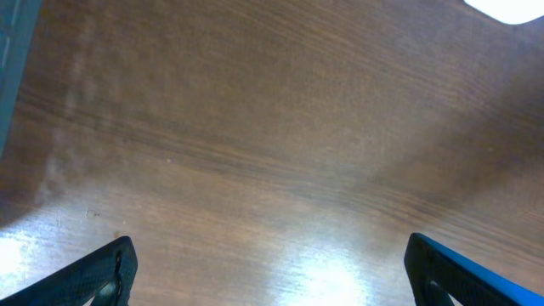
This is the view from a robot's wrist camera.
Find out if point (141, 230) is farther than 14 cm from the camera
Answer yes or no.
yes
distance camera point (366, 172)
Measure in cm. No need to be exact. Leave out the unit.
35
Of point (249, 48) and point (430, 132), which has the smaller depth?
point (249, 48)
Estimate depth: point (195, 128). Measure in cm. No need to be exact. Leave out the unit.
31
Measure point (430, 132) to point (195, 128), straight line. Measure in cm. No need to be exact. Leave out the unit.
29
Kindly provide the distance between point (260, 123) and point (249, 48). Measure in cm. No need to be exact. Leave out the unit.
8
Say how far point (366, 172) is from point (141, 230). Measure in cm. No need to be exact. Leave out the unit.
28
